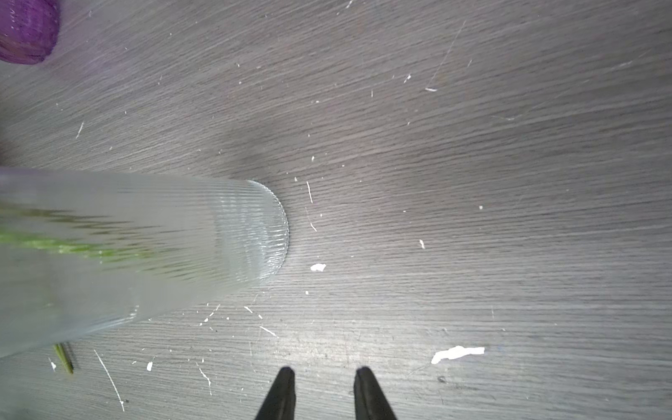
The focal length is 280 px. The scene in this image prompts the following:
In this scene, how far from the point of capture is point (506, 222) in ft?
0.580

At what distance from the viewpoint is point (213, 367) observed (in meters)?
0.270

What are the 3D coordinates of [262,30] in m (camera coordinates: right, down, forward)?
(-0.064, -0.143, 0.245)

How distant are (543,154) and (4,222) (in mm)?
253

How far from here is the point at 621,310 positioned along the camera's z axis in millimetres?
156

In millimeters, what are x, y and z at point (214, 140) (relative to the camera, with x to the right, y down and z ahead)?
(-115, -60, 267)

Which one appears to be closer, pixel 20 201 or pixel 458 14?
pixel 20 201

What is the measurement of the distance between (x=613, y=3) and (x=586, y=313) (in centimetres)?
16.1

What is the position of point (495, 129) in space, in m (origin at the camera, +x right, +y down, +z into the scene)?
(0.100, -0.047, 0.179)

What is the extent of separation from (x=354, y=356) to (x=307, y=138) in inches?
6.49

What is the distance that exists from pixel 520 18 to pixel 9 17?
19.40 inches

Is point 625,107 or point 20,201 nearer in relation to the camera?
point 20,201

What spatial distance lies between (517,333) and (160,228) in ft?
0.708

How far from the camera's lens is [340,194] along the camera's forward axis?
0.219 m

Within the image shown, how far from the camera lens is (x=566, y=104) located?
16.5 centimetres

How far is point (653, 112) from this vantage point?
0.496ft

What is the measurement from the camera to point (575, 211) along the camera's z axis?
164 millimetres

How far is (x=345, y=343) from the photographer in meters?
0.218

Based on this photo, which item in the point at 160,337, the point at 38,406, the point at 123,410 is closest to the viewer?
the point at 160,337

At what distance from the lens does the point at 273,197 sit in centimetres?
23.9

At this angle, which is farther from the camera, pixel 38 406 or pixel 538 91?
pixel 38 406

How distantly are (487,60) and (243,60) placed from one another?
195 millimetres

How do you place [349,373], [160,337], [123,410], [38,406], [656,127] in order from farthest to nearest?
[38,406], [123,410], [160,337], [349,373], [656,127]
